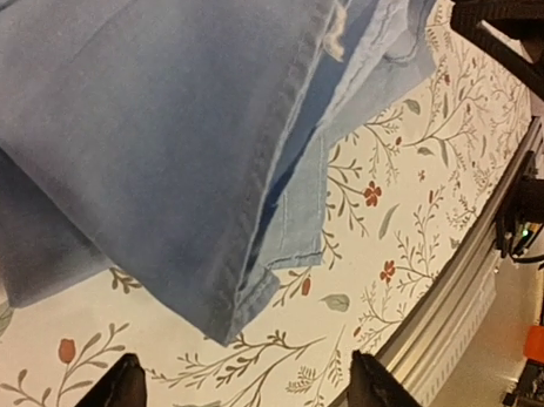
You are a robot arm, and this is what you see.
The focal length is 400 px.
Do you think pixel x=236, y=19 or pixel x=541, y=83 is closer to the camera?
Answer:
pixel x=236, y=19
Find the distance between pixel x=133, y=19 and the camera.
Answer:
approx. 3.7 inches
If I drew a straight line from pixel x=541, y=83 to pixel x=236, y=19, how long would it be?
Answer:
approx. 7.1 inches
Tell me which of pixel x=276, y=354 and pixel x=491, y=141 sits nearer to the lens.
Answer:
pixel x=276, y=354
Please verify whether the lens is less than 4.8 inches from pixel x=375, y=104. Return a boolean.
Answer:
false
